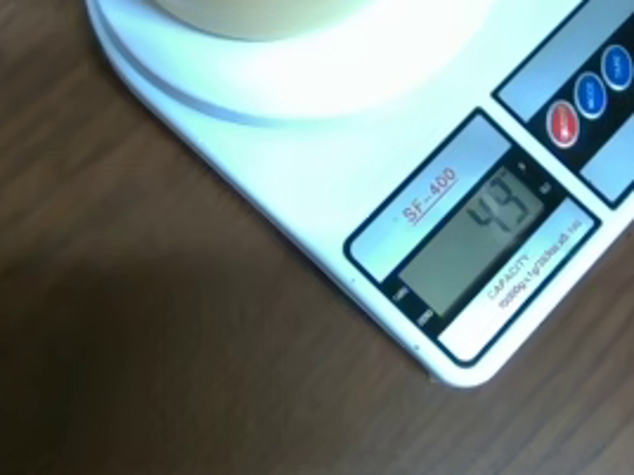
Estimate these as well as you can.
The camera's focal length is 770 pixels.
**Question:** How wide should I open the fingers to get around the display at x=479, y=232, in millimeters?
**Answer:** Probably around 20 millimeters.

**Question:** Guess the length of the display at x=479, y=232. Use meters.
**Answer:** It's about 0.051 meters long.

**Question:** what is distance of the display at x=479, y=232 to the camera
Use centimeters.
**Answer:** Approximately 24.6 centimeters.

